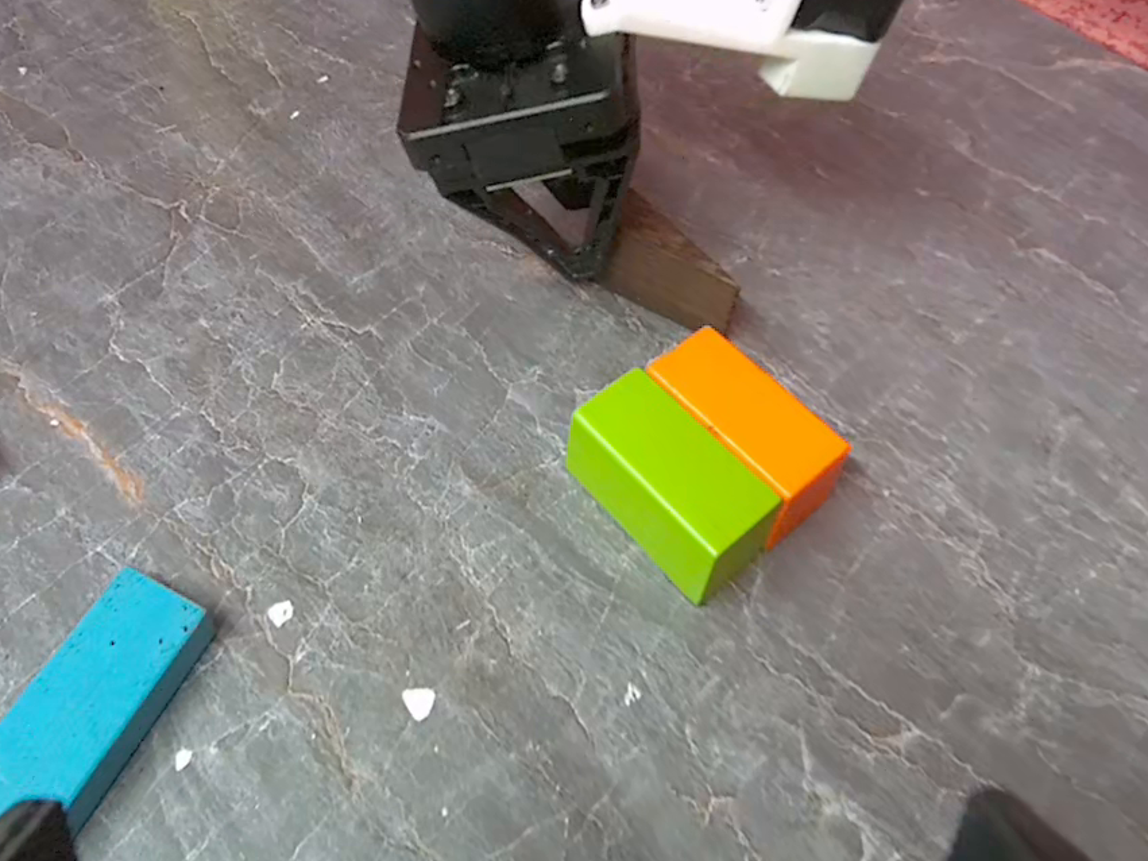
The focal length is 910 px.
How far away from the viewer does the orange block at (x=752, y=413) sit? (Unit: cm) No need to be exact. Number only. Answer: 28
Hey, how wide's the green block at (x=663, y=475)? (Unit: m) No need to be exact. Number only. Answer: 0.04
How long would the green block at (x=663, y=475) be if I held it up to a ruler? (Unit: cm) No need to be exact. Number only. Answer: 6
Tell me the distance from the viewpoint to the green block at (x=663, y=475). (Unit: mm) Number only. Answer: 268
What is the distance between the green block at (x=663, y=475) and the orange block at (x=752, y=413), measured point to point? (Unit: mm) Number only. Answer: 37
